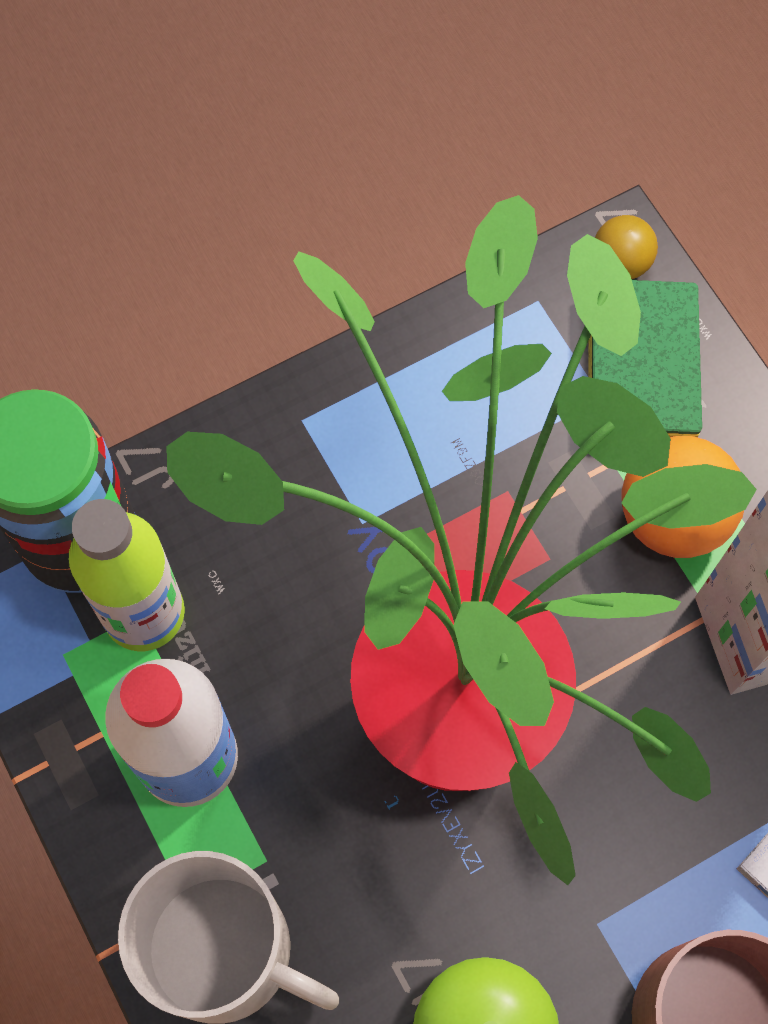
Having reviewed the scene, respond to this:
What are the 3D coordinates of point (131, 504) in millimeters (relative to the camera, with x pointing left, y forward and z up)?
(162, 990, 5)

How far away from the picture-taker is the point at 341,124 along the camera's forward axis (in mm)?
2060

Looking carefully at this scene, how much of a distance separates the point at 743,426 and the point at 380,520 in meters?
0.47

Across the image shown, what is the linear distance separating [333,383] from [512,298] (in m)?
0.14

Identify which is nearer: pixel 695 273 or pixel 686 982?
pixel 686 982

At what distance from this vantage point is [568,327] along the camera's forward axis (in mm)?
1035

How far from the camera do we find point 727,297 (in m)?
1.98

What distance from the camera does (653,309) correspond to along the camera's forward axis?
101.2 centimetres

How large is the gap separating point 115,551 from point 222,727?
0.373 ft

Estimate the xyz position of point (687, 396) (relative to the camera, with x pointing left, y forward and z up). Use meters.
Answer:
(-0.195, 0.991, 0.074)

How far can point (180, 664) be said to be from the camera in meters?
0.83

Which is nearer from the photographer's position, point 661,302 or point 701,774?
point 701,774

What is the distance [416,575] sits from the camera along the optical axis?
73.2 centimetres

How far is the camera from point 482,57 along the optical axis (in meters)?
2.10

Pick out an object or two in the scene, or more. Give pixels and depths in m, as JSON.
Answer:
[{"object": "mug", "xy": [209, 941], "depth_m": 0.894}, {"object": "bottle", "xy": [172, 732], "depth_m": 0.797}]

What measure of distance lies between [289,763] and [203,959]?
124 millimetres

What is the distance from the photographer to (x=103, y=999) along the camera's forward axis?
168.0 centimetres
